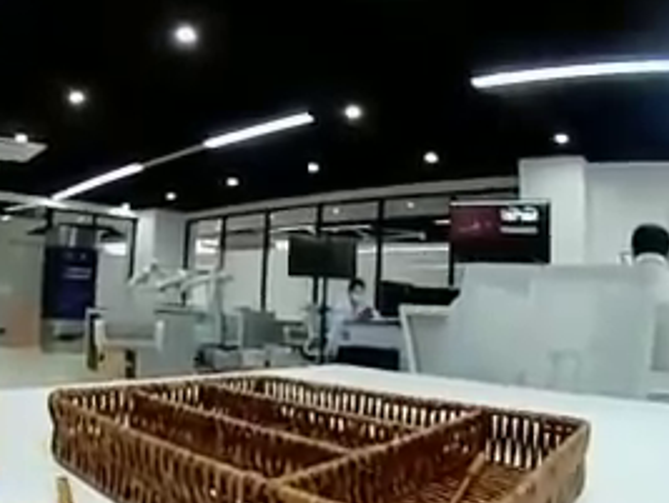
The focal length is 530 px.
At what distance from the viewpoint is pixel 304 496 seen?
0.20 metres

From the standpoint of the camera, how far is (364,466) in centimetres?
27.3

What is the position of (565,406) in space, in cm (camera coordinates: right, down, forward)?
(37.4, 23.5, 76.6)

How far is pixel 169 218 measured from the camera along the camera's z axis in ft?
17.82

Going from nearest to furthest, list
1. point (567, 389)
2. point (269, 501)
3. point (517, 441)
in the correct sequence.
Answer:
point (269, 501)
point (517, 441)
point (567, 389)

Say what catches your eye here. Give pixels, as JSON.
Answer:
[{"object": "tray", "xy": [319, 464]}]

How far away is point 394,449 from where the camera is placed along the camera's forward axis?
296 mm

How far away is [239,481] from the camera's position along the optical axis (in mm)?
219

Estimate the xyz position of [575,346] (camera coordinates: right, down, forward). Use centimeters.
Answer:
(46.7, 16.8, 93.7)

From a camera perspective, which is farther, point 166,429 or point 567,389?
point 567,389

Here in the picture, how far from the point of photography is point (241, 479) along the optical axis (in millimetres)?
217

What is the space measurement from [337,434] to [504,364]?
2.334 ft

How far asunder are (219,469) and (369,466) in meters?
0.09

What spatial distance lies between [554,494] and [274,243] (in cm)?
525.4

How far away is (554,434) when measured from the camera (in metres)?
0.37

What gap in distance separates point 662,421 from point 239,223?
16.890ft

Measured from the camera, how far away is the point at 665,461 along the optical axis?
41.6 cm

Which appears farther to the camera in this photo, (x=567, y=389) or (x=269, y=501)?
(x=567, y=389)
